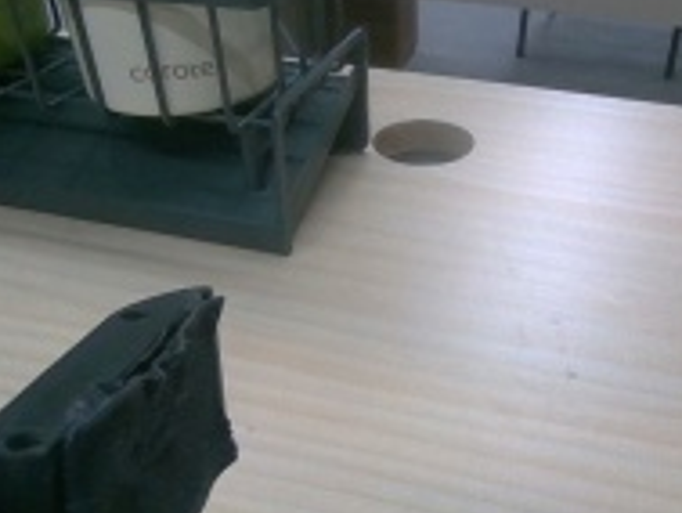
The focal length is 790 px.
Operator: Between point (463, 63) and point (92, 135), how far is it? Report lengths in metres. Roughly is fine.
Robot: Somewhere around 1.91 m.
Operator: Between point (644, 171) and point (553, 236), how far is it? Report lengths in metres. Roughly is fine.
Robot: Somewhere around 0.08 m.
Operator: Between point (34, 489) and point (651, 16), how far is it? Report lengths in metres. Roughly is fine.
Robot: Somewhere around 1.61 m.
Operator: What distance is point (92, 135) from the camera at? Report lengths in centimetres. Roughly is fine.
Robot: About 36 cm.
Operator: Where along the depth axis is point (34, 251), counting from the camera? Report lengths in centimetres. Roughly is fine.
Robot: Point (34, 251) sits about 33 cm away.
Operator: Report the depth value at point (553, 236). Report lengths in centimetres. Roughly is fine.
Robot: Approximately 32 cm.
